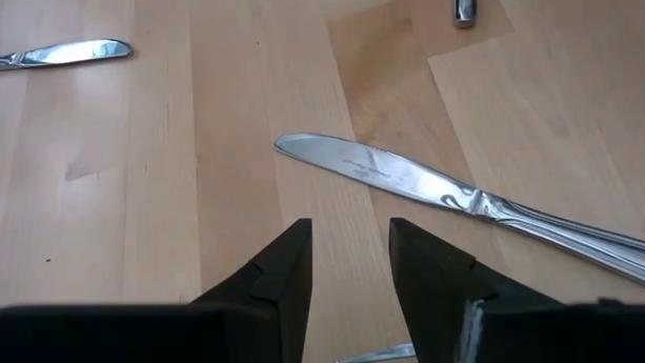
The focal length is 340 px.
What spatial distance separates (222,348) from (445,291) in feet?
0.163

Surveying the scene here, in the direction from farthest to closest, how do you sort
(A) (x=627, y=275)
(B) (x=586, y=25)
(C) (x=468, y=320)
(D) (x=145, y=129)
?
1. (D) (x=145, y=129)
2. (B) (x=586, y=25)
3. (A) (x=627, y=275)
4. (C) (x=468, y=320)

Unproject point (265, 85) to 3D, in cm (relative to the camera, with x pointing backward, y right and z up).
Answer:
(-20.4, -3.4, 5.7)

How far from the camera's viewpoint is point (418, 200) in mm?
156

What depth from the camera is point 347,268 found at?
155 millimetres

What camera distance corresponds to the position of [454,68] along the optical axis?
17.7 centimetres

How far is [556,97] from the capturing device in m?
0.160

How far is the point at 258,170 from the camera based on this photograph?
184mm

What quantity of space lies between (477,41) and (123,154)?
0.217 meters

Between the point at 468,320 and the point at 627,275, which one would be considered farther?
the point at 627,275

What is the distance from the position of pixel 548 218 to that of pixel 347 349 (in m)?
0.100

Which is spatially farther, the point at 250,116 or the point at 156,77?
the point at 156,77

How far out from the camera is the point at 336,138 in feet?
0.586

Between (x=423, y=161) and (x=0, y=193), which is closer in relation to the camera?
(x=423, y=161)

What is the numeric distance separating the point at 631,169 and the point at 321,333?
147 millimetres

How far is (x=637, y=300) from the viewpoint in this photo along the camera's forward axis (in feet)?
0.413

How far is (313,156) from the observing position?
7.00 inches

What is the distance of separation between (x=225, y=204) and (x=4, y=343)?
0.491 feet

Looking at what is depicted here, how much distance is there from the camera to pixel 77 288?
0.185 meters

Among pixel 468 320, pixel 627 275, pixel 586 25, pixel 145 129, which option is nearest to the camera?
pixel 468 320

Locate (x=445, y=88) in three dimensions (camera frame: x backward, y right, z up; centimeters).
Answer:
(-17.5, 6.3, 4.7)

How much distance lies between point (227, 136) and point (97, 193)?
3.54 inches

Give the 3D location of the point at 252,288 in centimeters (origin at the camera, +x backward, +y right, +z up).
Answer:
(-6.3, -1.3, -2.0)
